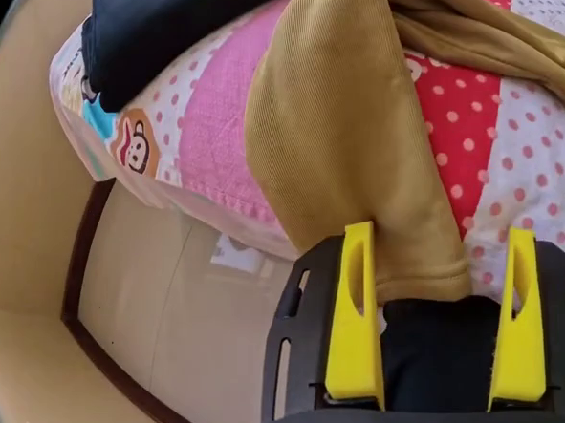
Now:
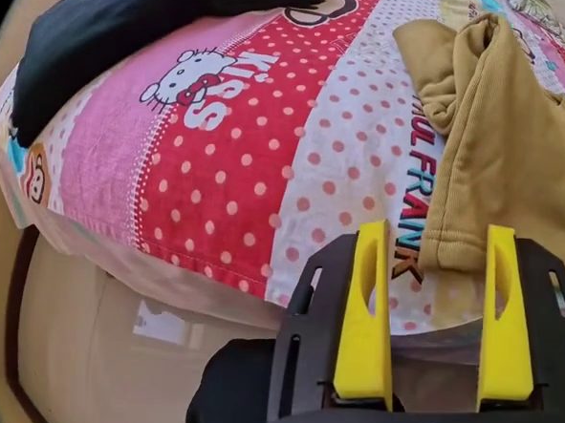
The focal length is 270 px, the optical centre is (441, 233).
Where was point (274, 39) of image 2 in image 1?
hidden
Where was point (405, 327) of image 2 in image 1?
hidden
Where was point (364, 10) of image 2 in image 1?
out of view
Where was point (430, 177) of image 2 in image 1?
out of view
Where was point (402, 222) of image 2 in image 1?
out of view
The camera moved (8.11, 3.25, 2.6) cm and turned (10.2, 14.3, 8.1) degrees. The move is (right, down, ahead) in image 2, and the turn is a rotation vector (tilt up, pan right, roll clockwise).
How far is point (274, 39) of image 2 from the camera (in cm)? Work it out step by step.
Same point in image 1: hidden, so can't triangulate
Estimated depth ≈ 20.8 cm
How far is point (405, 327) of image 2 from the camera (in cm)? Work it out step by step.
Same point in image 1: hidden, so can't triangulate
Estimated depth ≈ 18.9 cm
